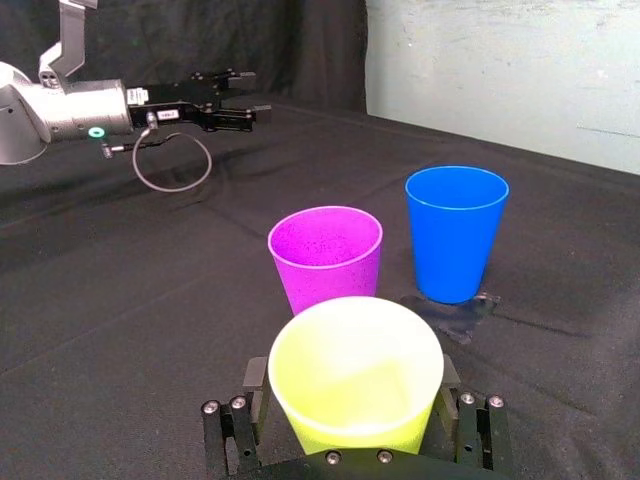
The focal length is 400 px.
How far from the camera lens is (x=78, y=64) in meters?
0.367

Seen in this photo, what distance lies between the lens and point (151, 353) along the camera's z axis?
267 millimetres

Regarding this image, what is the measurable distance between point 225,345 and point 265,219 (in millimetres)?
172

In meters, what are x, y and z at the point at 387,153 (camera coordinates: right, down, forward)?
(0.085, -0.125, 0.529)

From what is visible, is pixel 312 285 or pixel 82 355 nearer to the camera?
pixel 312 285

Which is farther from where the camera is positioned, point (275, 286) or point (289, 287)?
point (275, 286)

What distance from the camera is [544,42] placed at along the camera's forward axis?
2.169 feet

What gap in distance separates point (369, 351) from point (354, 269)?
0.139 feet

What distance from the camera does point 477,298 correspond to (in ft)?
0.919

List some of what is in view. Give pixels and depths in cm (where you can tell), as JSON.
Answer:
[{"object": "blue cup", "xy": [456, 232], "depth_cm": 23.8}, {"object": "purple cup", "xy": [326, 256], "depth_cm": 26.1}, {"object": "yellow-green cup", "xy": [356, 371]}]

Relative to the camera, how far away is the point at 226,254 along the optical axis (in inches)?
14.26

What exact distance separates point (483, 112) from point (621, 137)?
0.830 ft

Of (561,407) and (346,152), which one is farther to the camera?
(346,152)

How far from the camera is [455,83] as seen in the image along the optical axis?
82.8 cm

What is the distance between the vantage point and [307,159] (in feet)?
1.768

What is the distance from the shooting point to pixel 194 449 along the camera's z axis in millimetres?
207

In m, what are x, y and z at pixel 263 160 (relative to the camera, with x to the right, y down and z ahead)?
(-0.084, -0.120, 0.551)

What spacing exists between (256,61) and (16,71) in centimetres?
57.6
